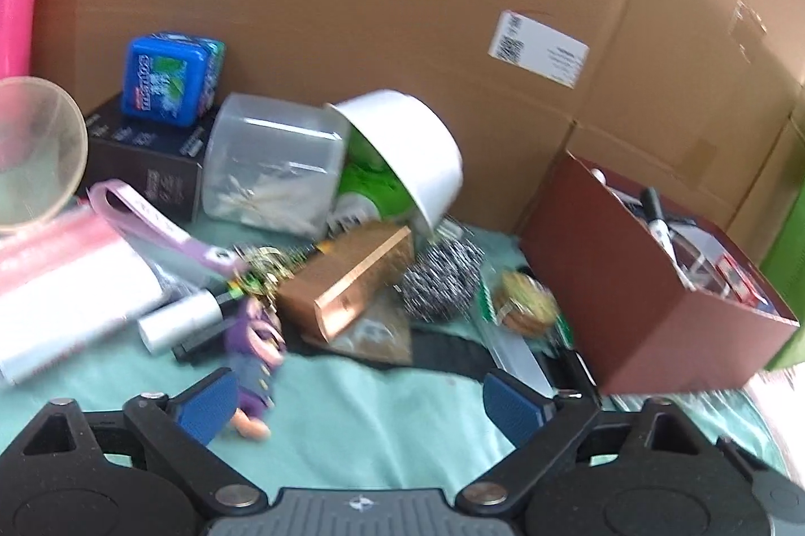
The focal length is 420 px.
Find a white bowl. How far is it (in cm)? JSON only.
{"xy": [412, 154], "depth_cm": 24.1}
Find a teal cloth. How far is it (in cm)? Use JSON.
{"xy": [366, 431], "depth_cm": 19.1}
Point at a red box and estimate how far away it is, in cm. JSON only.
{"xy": [643, 279], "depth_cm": 23.2}
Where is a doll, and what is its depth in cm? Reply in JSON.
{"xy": [253, 346], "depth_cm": 18.6}
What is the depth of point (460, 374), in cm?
23.3
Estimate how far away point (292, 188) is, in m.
0.251
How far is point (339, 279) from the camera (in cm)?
21.9
